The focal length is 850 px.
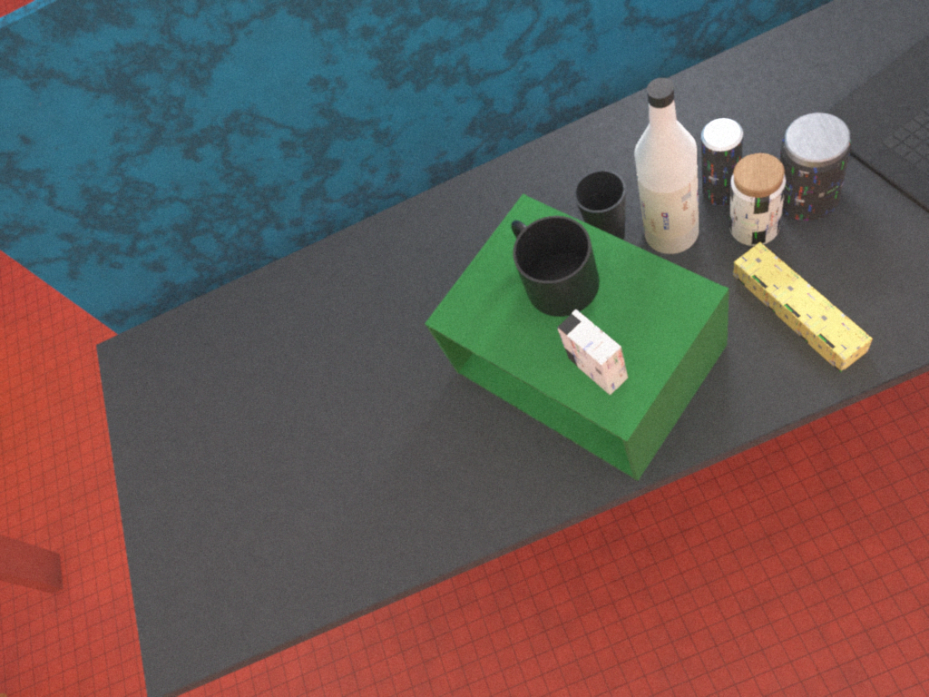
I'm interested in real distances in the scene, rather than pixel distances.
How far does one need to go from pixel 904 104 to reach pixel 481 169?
2.043 ft

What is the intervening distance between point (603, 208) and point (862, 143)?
37.0 centimetres

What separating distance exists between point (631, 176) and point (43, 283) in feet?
7.362

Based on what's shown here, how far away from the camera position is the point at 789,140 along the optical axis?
3.577ft

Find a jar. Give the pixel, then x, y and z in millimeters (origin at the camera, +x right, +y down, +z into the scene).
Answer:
(757, 199), at (375, -191, 1090)

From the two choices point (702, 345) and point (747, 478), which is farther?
point (747, 478)

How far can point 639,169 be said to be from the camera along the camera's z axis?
107.8 cm

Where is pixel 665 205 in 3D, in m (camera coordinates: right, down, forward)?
(0.263, -0.187, 1.112)

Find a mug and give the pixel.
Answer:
(555, 260)

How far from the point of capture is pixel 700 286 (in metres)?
1.014

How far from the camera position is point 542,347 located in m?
1.033

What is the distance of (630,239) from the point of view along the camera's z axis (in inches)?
49.00

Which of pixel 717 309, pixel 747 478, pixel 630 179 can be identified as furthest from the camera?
pixel 747 478

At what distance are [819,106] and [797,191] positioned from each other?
0.702 feet

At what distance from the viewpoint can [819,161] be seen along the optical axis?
1068mm

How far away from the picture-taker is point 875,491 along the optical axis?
74.16 inches

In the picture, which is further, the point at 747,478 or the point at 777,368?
the point at 747,478

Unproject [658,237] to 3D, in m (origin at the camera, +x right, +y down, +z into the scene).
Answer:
(0.271, -0.155, 1.189)

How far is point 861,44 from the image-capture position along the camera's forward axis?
1286 mm
